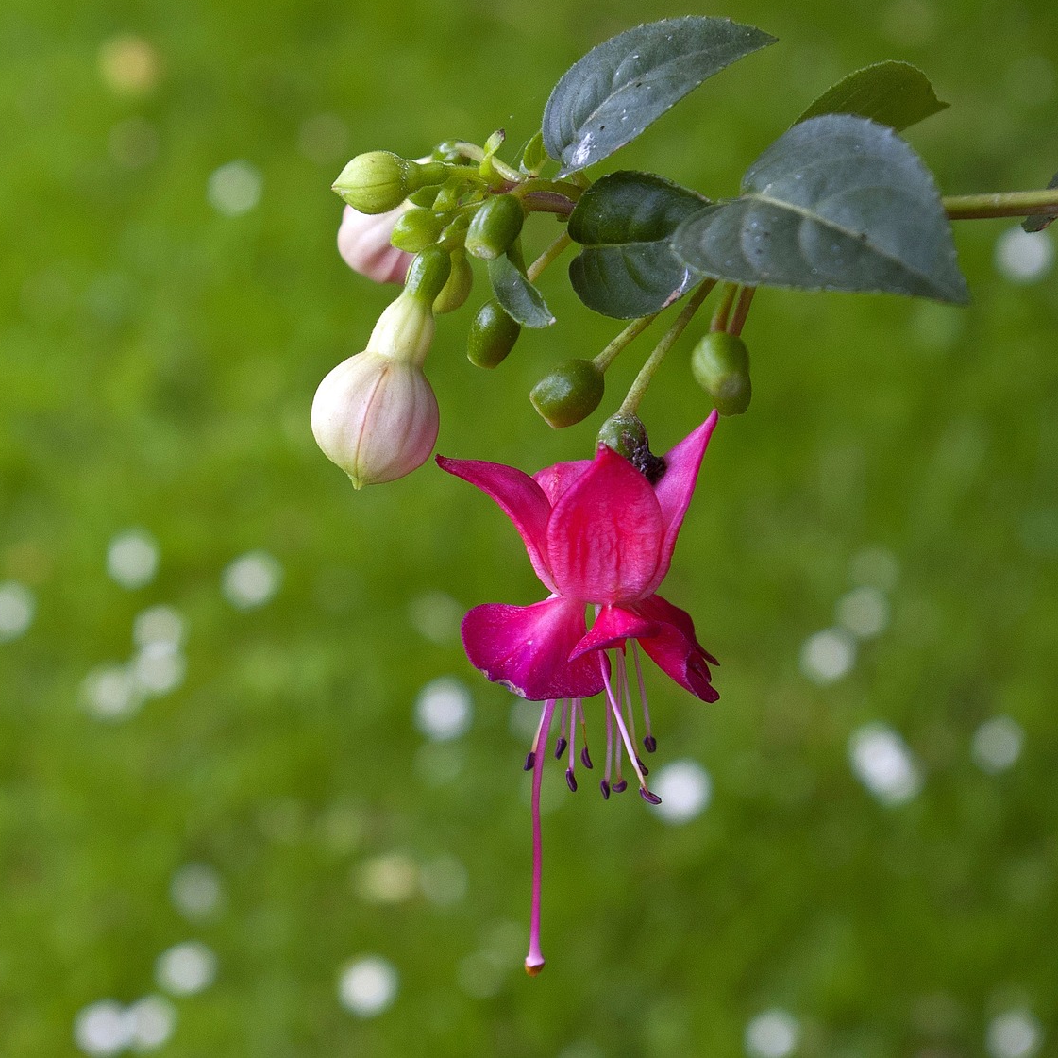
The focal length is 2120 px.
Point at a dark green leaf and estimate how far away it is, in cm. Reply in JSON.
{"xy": [830, 219], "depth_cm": 24.6}
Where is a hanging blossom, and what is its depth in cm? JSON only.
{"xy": [606, 576], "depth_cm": 27.8}
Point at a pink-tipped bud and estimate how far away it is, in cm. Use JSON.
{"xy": [376, 417], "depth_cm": 29.2}
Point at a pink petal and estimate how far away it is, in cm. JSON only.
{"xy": [680, 491], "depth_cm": 27.3}
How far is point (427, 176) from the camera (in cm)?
28.7
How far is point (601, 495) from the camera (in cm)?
26.9
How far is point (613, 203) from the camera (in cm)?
28.0
